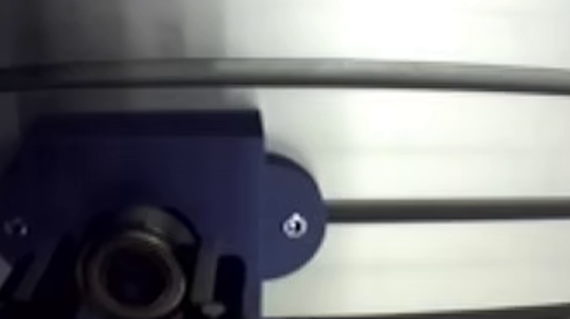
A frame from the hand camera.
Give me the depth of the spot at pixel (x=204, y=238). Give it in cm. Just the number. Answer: 20.2
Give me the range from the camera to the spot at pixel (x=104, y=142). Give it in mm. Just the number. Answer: 192
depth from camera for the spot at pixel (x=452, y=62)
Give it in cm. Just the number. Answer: 21.9
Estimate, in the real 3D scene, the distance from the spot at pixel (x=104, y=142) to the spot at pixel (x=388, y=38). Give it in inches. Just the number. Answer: 3.7
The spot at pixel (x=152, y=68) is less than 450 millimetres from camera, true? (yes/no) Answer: Yes.
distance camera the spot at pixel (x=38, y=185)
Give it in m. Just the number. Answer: 0.194
